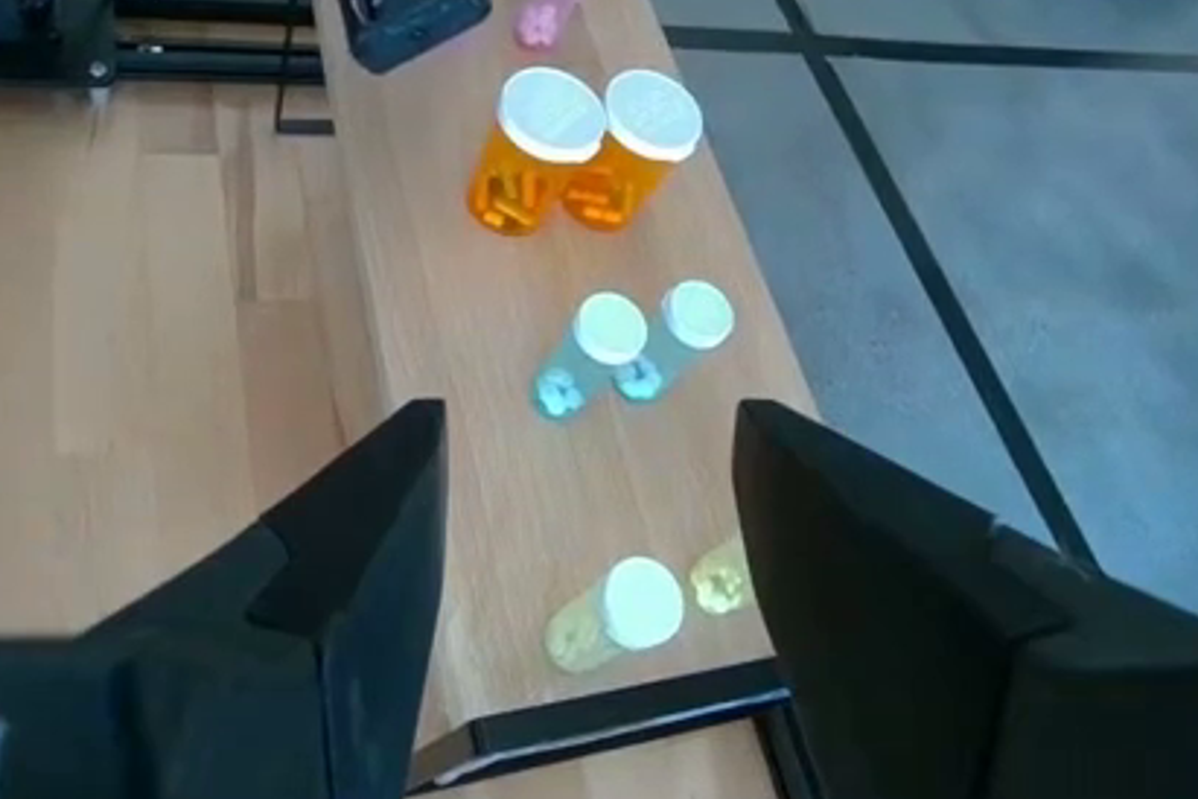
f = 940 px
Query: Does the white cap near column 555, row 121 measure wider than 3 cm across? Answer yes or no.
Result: Yes
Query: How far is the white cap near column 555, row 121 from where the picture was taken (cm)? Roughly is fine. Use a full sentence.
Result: The white cap near column 555, row 121 appears at a camera distance of 39 cm.
